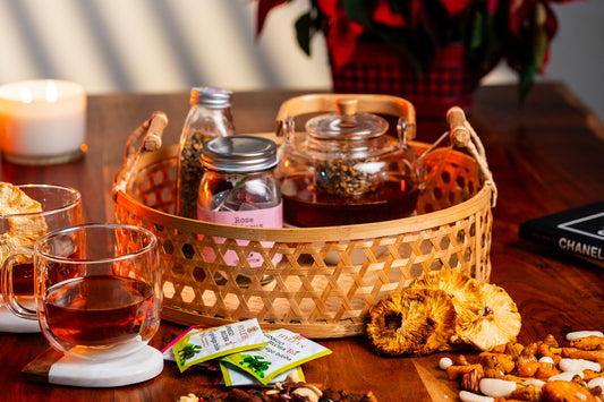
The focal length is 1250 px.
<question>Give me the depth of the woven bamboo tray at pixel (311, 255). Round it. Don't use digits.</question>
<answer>one hundred ten centimetres</answer>
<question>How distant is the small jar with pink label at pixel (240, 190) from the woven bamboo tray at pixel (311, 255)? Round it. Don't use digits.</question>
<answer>ten centimetres</answer>
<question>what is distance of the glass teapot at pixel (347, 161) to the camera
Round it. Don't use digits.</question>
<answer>one hundred twenty-two centimetres</answer>
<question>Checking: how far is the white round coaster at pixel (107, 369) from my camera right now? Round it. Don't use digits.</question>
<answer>one hundred one centimetres</answer>
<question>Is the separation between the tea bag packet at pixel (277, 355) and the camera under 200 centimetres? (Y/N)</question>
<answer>Y</answer>
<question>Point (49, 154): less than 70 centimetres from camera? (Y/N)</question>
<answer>N</answer>
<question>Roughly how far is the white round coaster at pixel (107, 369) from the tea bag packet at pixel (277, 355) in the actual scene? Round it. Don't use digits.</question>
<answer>fourteen centimetres</answer>
